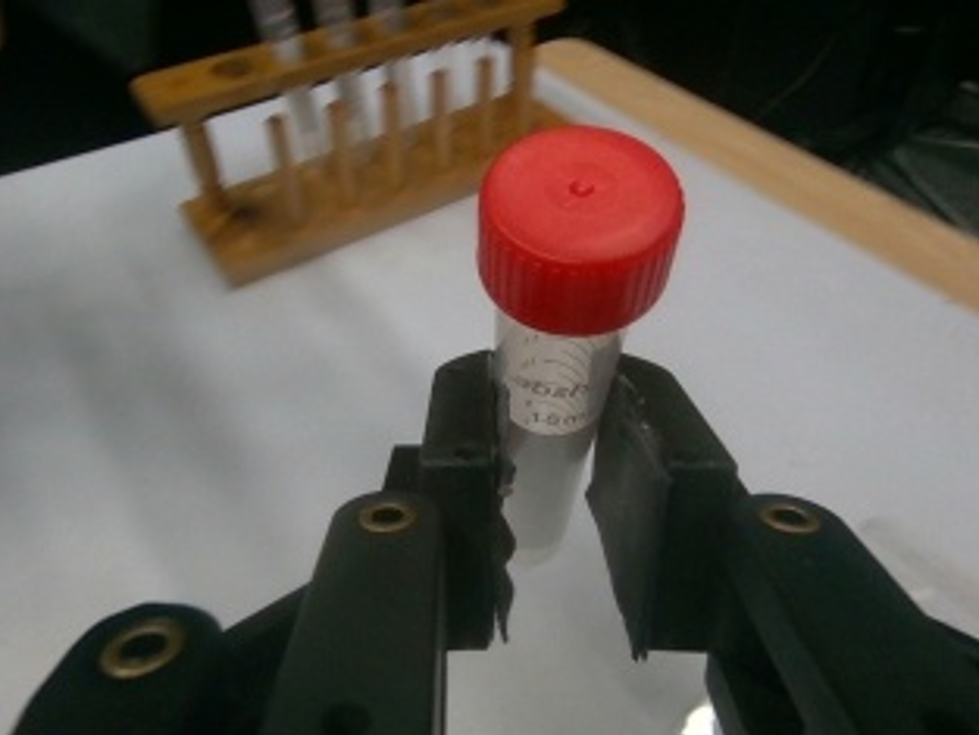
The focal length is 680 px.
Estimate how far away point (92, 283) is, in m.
0.347
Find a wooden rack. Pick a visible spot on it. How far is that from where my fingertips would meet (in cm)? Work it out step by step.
Where the fingertips would meet: at (534, 414), depth ≈ 11.2 cm
Wooden rack: at (295, 211), depth ≈ 35.0 cm
Forward = object depth − fingertip depth = 35.0 − 11.2 = 23.8 cm
Right of the fingertips ≈ -10.4 cm
Down from the fingertips ≈ -9.1 cm
Total distance = √(forward² + right² + down²) = √(23.8² + (-10.4)² + (-9.1)²) = 27.5 cm
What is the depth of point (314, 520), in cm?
25.8
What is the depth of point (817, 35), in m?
1.299
